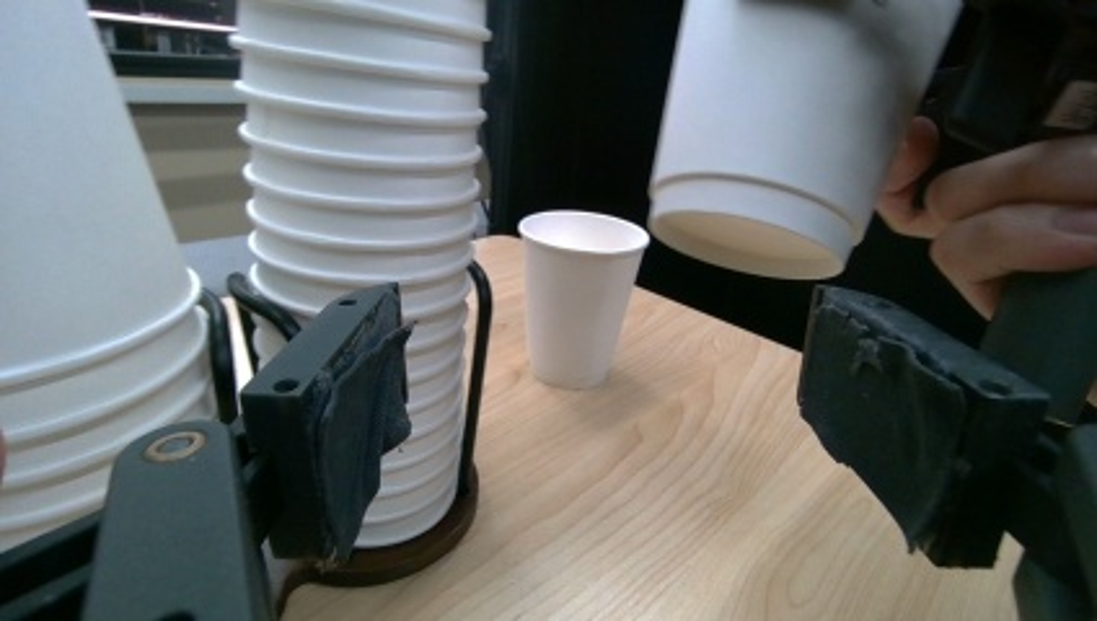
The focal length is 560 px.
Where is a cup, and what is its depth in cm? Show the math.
Location: (578, 358)
Edges: (584, 213), (584, 386)
Apparent size = 386 − 213 = 173 px
Physical size ≈ 12.8 cm
Depth = focal length × physical size / apparent size = 560 × 12.8 / 173 = 41.4 cm
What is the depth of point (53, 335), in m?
0.136
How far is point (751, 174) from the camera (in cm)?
13.8
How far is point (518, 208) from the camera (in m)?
1.707
